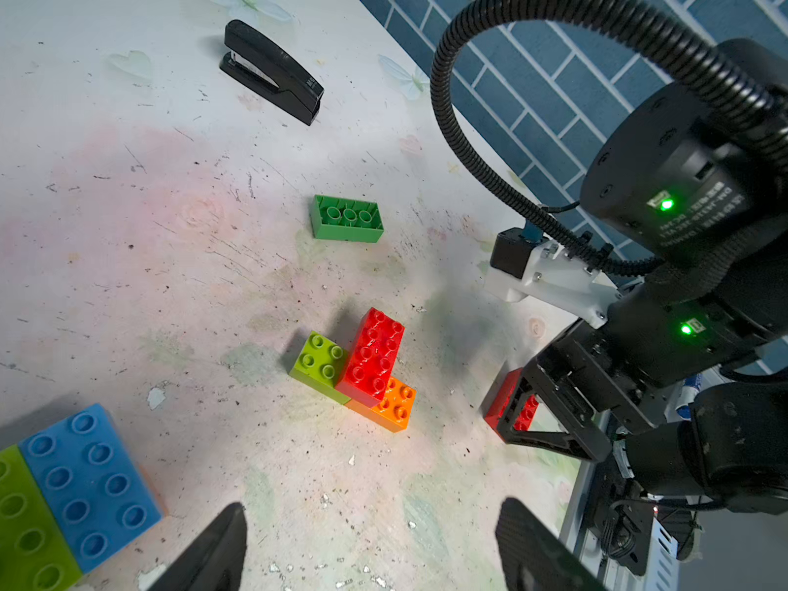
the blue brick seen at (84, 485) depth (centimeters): 15.2
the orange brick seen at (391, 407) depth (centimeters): 25.1
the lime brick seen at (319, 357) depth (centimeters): 24.3
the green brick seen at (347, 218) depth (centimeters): 30.1
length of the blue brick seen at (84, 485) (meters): 0.063
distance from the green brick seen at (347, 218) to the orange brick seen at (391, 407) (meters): 0.160
